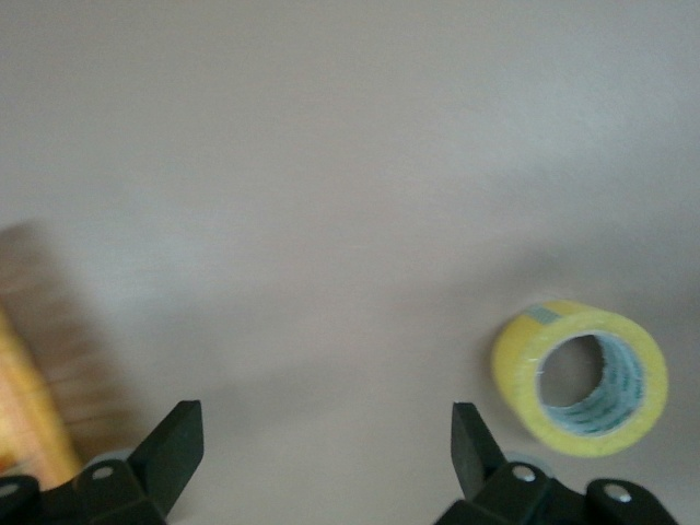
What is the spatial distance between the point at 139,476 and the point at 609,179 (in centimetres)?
36.7

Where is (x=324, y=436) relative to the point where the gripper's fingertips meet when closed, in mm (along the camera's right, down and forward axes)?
(-15, 82, 195)

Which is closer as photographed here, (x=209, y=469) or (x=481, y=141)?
(x=481, y=141)

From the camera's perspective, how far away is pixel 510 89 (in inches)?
13.06

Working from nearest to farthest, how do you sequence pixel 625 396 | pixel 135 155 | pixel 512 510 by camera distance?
pixel 512 510 < pixel 625 396 < pixel 135 155

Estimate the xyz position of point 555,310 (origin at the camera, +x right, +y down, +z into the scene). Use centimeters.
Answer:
(15.4, 3.3, 32.2)

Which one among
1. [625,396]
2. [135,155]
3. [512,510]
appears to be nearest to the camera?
[512,510]

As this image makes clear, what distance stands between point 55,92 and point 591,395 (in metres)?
0.502

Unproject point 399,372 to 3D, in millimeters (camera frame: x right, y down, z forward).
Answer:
(38, 88, 353)

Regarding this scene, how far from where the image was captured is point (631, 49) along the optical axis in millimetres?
327

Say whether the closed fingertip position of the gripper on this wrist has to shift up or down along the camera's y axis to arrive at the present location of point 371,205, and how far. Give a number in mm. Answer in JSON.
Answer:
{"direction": "up", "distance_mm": 112}

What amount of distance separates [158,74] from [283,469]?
34.3 centimetres

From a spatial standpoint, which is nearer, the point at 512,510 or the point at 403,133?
the point at 512,510

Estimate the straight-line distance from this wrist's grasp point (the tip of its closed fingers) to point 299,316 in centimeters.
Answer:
19.1

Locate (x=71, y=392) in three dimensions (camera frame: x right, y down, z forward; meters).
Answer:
(-0.239, 0.106, 0.356)

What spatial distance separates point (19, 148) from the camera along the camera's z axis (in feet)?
1.128

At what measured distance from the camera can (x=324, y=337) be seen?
35.2 cm

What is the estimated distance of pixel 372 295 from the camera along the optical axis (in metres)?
0.348

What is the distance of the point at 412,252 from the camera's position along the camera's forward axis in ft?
1.130

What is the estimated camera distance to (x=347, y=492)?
363mm

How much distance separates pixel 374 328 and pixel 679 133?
0.941 ft

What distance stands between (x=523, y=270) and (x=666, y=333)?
13.0 centimetres

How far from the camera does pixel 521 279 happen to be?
0.344 metres

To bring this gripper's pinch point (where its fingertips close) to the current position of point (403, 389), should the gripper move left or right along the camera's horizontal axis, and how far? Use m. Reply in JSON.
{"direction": "right", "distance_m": 0.052}

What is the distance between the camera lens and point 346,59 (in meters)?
0.332

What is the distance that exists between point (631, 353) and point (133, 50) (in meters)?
0.446
